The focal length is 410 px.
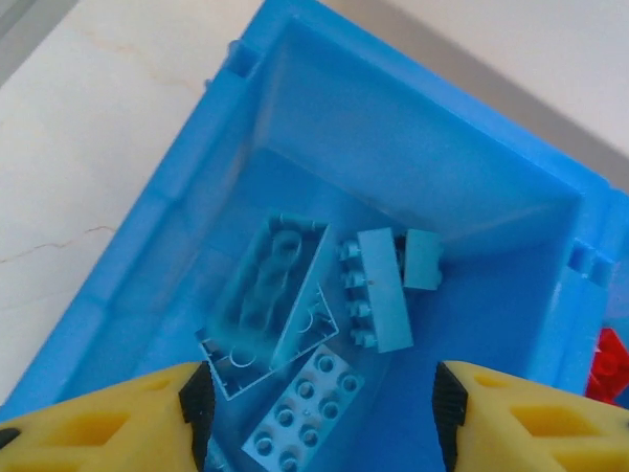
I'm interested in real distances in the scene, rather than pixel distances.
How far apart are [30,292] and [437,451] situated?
0.675 ft

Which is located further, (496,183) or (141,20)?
(141,20)

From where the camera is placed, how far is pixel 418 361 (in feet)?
0.692

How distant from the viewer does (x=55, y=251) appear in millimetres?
213

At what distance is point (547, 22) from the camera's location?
0.232 m

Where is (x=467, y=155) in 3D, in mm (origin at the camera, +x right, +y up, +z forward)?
(62, 33, 166)

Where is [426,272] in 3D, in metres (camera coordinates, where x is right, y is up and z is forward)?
(0.060, -0.020, 0.222)

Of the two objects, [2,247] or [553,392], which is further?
[2,247]

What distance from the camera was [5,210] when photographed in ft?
0.694

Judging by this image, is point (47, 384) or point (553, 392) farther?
point (47, 384)

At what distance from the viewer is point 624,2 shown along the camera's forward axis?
0.206 metres

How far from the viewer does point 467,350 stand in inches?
6.99

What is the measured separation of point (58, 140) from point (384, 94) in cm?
18.0

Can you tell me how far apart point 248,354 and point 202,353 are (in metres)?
0.036

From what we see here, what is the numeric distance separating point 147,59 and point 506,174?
0.684ft

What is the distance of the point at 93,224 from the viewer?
0.219 metres

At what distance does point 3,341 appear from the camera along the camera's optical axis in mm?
202

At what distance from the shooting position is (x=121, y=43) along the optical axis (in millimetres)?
240

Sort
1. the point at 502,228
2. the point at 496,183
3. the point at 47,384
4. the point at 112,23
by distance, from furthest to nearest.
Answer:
the point at 112,23 > the point at 502,228 > the point at 496,183 > the point at 47,384

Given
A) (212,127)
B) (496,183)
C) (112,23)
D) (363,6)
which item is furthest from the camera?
(363,6)

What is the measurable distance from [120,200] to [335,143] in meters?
0.121

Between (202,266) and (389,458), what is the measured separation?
0.134 metres

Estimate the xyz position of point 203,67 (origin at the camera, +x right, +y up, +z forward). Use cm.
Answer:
(-6.7, 10.2, 24.7)
